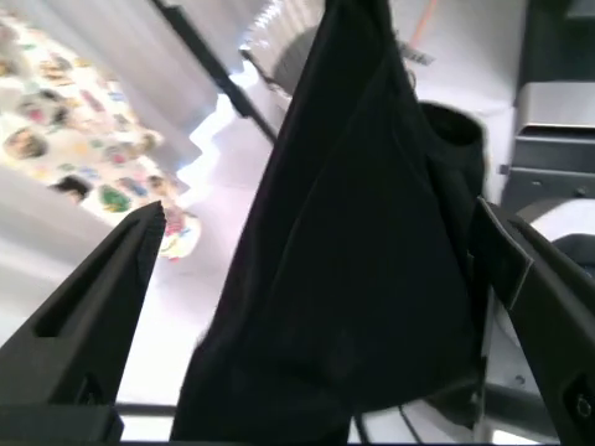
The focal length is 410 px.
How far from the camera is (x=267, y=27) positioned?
1.159 m

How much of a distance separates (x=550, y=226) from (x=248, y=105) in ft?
2.460

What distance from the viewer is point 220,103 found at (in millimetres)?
1678

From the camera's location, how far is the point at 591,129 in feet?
1.260

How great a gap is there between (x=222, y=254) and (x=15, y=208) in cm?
61.7

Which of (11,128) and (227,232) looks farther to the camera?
(227,232)

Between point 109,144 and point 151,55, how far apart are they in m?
0.858

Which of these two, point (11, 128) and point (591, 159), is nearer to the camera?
point (591, 159)

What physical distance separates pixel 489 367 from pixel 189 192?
1343 mm

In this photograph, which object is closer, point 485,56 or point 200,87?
point 485,56

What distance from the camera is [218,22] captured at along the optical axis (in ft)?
5.253

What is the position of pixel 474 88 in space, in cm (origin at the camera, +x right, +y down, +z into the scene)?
(56.5, -43.1, 130.3)

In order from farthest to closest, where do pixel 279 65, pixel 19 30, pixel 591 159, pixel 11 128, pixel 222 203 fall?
pixel 222 203, pixel 279 65, pixel 19 30, pixel 11 128, pixel 591 159

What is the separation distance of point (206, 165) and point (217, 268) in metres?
0.449

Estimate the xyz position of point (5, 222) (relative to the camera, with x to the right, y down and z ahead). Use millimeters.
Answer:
(-795, -2, 1062)

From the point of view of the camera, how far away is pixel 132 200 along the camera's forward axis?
618 millimetres

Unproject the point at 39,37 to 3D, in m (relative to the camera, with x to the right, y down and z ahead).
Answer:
(-0.449, -0.323, 0.680)

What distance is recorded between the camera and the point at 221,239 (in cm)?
139.9

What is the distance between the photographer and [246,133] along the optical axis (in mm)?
1590

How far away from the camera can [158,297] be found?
136.8 cm

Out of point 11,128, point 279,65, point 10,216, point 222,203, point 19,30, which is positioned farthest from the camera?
point 222,203

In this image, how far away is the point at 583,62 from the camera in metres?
0.426

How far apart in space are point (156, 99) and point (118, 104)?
0.671 m
